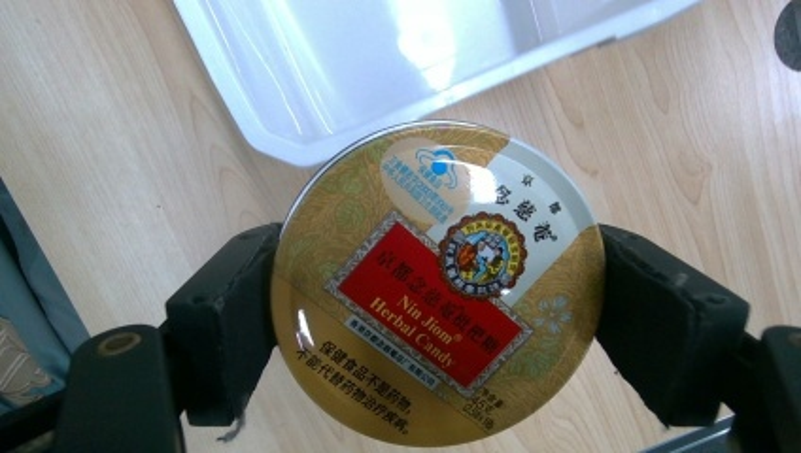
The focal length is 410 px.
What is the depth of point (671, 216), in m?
0.282
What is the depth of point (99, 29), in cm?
23.8
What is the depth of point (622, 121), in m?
0.269
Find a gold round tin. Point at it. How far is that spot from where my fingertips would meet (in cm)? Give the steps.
Where the fingertips would meet: pixel (432, 250), depth ≈ 11.2 cm
Gold round tin: pixel (437, 278), depth ≈ 8.0 cm
Ahead = object depth - fingertip depth = 8.0 - 11.2 = -3.2 cm
Right of the fingertips ≈ -0.1 cm
Down from the fingertips ≈ 0.4 cm
Straight-line distance = √(ahead² + right² + down²) = √((-3.2)² + (-0.1)² + 0.4²) = 3.2 cm
